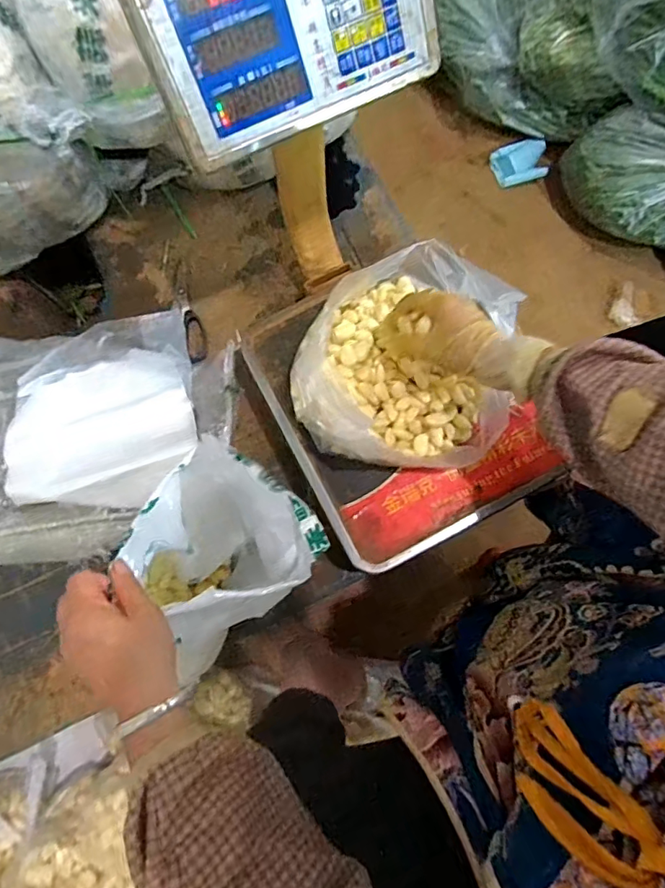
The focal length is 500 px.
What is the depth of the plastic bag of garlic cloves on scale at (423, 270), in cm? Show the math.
Endpoints: (290, 398), (509, 398)
Real size ≈ 23.9 cm
Apparent size = 509 − 290 = 219 px
Distance = focal length × real size / apparent size = 500 × 23.9 / 219 = 54.6 cm
